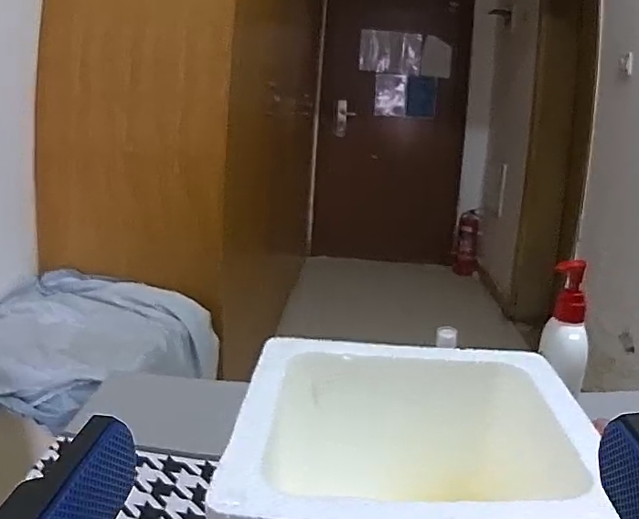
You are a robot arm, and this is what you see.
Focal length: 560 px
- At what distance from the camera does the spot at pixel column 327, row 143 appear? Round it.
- 393 centimetres
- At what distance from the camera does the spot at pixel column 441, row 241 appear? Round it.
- 404 centimetres
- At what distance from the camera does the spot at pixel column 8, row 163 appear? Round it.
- 135 centimetres
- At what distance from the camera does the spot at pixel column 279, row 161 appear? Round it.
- 241 centimetres
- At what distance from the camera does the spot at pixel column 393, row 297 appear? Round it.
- 329 centimetres
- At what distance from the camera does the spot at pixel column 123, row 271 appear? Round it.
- 156 centimetres
